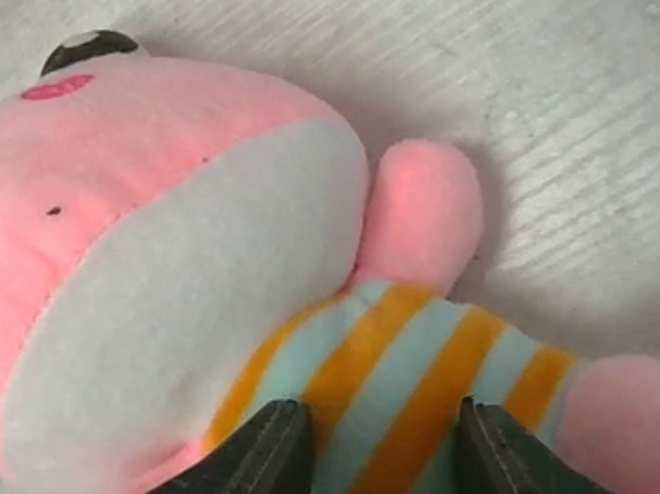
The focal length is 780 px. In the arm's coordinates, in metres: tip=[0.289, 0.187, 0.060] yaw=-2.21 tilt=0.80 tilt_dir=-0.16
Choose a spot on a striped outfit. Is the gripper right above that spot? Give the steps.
Striped outfit: at (383, 360)
Spot straight below the gripper: (374, 408)
Offset right in the image ≈ -0.001 m
Offset up in the image ≈ 0.008 m
Image right, in the arm's axes = (cos(yaw), sin(yaw)) = (cos(-2.21), sin(-2.21)) = (-0.597, -0.803)
Image up, in the arm's axes = (-sin(yaw), cos(yaw)) = (0.803, -0.597)
Move = offset right × image right + offset up × image up = -0.001 × (-0.597, -0.803) + 0.008 × (0.803, -0.597) = (0.007, -0.004) m
Target = tip + move = (0.289, 0.187) + (0.007, -0.004) = (0.296, 0.183) m
Distance to move = √(0.007² + (-0.004)²) = 0.008 m
Lined up (within 0.02 m)? 0.008 < 0.02, so yes
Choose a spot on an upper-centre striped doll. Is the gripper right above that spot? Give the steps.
Upper-centre striped doll: at (159, 247)
Spot straight below the gripper: (374, 408)
Offset right in the image ≈ -0.039 m
Offset up in the image ≈ 0.031 m
Image right, in the arm's axes = (cos(yaw), sin(yaw)) = (cos(-2.21), sin(-2.21)) = (-0.597, -0.803)
Image up, in the arm's axes = (-sin(yaw), cos(yaw)) = (0.803, -0.597)
Move = offset right × image right + offset up × image up = -0.039 × (-0.597, -0.803) + 0.031 × (0.803, -0.597) = (0.048, 0.013) m
Target = tip + move = (0.289, 0.187) + (0.048, 0.013) = (0.337, 0.200) m
Distance to move = √(0.048² + 0.013²) = 0.050 m
Lined up (within 0.02 m)? 0.050 ≥ 0.02, so no
